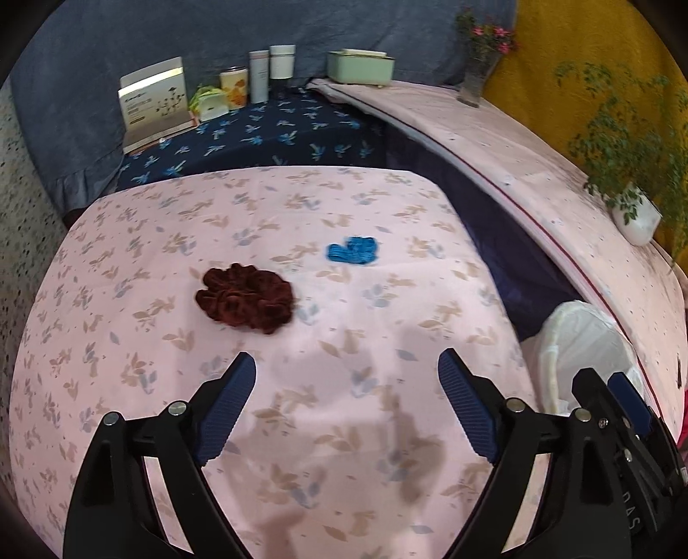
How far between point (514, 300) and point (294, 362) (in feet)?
2.02

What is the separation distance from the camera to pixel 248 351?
209mm

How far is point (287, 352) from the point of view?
214 mm

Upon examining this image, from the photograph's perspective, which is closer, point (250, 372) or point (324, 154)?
point (250, 372)

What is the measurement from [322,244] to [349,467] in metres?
0.22

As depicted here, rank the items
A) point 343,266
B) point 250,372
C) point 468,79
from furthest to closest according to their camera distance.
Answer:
point 468,79 → point 343,266 → point 250,372

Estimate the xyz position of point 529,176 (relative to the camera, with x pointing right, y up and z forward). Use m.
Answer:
(0.384, 0.213, 0.424)

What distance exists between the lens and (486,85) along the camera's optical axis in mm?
801

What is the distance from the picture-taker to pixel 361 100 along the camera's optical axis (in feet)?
1.94

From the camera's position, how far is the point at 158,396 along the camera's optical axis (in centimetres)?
17.0

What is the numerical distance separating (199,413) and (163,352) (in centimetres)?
17.6

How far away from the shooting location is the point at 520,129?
2.378ft

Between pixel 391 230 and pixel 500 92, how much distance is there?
1.06 meters

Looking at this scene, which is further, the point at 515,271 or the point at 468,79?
the point at 468,79

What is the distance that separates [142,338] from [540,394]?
0.40m

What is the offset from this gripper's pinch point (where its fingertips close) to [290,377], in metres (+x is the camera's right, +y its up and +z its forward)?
(-0.043, -0.045, 0.070)

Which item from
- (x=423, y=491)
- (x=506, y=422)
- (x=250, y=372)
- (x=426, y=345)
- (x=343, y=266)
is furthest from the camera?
(x=343, y=266)

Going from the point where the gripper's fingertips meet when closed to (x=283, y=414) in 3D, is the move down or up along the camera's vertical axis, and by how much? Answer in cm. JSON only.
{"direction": "down", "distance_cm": 6.9}

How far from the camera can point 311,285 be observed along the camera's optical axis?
25.7 cm

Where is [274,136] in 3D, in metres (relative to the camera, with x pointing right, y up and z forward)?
(-0.161, 0.327, 0.532)

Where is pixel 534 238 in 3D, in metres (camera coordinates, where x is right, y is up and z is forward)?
(0.306, 0.065, 0.345)

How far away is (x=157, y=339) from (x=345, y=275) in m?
0.20

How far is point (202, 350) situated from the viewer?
0.666ft

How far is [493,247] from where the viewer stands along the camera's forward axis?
587 millimetres

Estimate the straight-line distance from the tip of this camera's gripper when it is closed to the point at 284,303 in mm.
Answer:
103

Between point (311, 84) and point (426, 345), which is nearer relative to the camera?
point (426, 345)

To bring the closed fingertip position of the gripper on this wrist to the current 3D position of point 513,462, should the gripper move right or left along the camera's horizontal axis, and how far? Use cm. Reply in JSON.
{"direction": "right", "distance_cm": 4.3}
